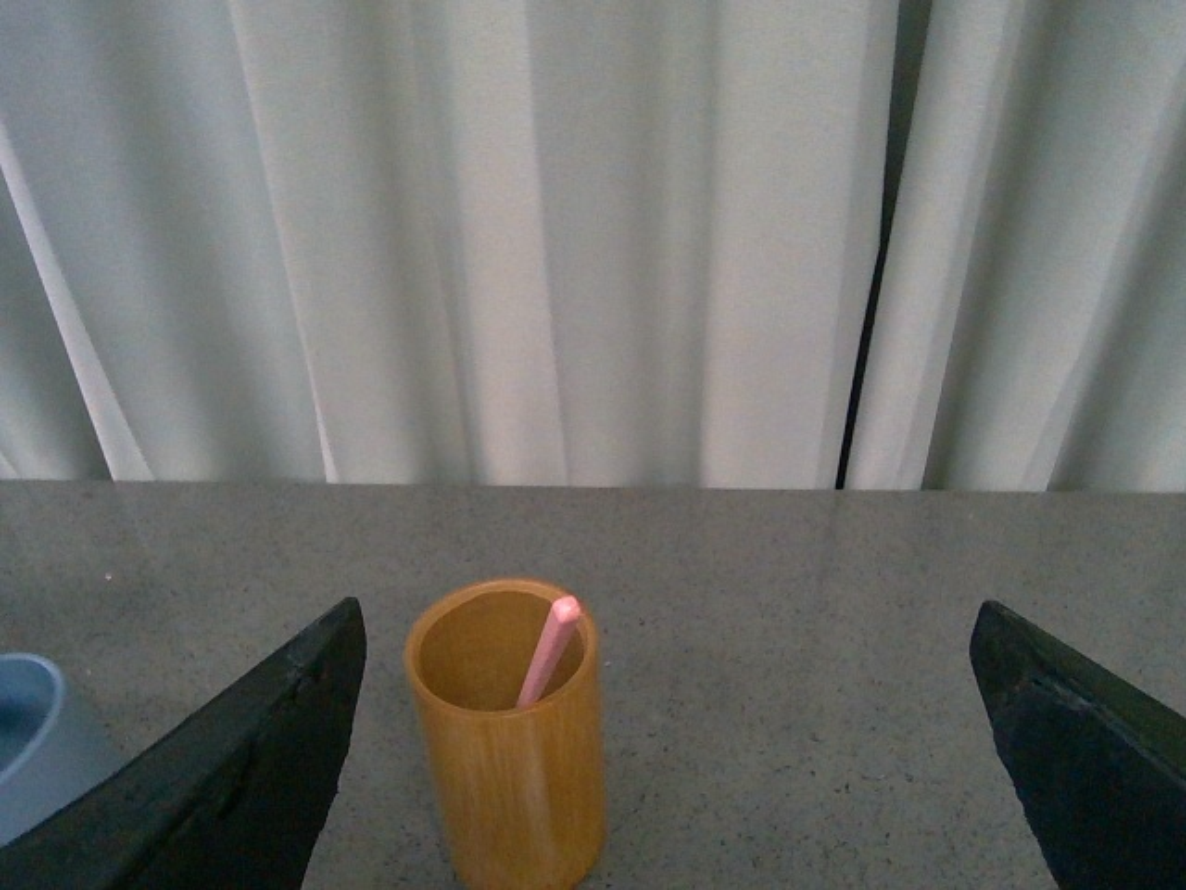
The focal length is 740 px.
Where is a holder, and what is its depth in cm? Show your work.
Pixel: (510, 761)
Endpoints: (424, 738), (600, 731)
Size in the image = √((600 - 424)² + (738 - 731)²) = 176 px
Real size ≈ 7.1 cm
Depth = focal length · real size / size in the image = 740 · 7.1 / 176 = 29.9 cm
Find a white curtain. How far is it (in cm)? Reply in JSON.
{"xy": [558, 243], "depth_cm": 53.4}
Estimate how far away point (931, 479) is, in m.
0.67
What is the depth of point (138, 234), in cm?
55.2
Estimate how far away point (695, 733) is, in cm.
41.5
